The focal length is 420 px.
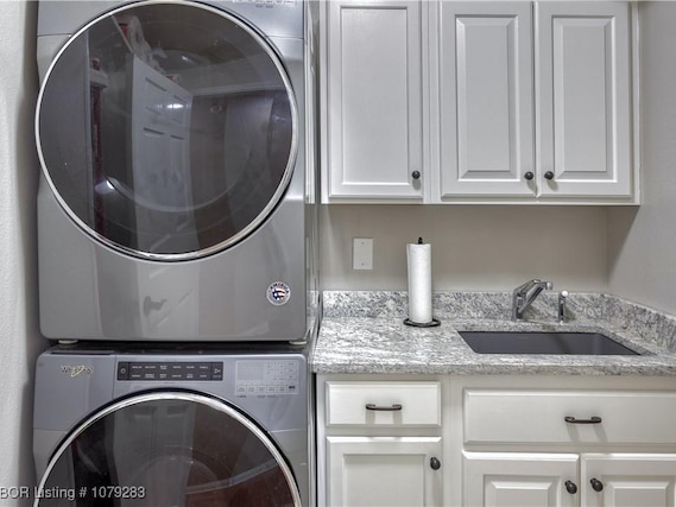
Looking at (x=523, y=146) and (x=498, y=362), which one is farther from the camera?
(x=523, y=146)

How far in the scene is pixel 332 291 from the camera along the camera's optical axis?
181 cm

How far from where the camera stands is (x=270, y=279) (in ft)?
3.61

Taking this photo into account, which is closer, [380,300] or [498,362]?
[498,362]

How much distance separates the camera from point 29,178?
1201 mm

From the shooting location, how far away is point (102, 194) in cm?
109

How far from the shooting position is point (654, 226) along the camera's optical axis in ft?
4.77

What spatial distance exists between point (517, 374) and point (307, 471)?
2.09 feet

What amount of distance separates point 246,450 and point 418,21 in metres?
1.49

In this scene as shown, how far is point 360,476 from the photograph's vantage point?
1208 millimetres

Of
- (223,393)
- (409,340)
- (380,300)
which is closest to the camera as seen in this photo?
(223,393)

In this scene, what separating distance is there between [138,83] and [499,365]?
1.22 meters

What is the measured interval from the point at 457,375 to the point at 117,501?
95 cm

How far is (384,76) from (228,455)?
4.26ft

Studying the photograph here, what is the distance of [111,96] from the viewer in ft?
3.55

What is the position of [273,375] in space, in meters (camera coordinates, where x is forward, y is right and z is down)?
(1.08, -0.16, 0.31)

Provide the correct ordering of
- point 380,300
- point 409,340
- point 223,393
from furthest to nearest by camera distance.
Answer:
point 380,300 → point 409,340 → point 223,393

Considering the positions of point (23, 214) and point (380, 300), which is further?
point (380, 300)

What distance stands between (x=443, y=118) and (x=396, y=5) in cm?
43

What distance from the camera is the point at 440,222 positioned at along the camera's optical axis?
1.81m

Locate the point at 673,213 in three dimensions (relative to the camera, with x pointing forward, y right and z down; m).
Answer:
(1.35, 1.08, -0.13)

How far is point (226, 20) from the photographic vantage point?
43.0 inches

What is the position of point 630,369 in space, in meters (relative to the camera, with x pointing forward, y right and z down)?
(1.17, 0.81, 0.32)
